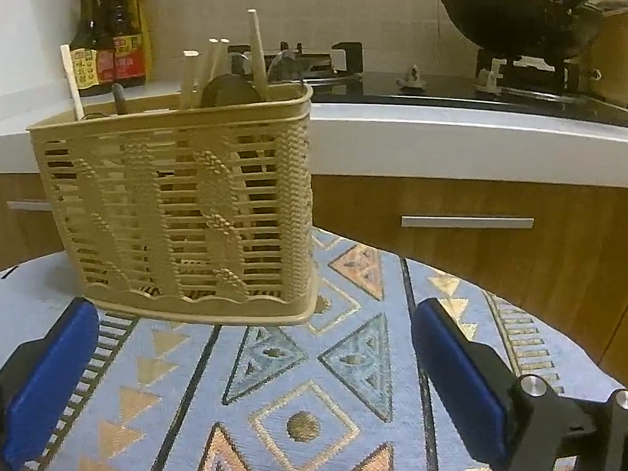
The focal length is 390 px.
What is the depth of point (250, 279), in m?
0.241
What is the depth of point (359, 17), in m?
0.798
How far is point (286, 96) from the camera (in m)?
0.252
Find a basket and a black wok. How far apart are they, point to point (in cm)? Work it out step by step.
Basket: at (184, 213), depth ≈ 22.6 cm
Black wok: at (513, 23), depth ≈ 44.6 cm
Difference in the image plane ≈ 50.6 cm
Depth difference = 44.6 - 22.6 = 22.0 cm
Total distance = √(difference in the image plane² + depth difference²) = √(50.6² + 22.0²) = 55.2 cm
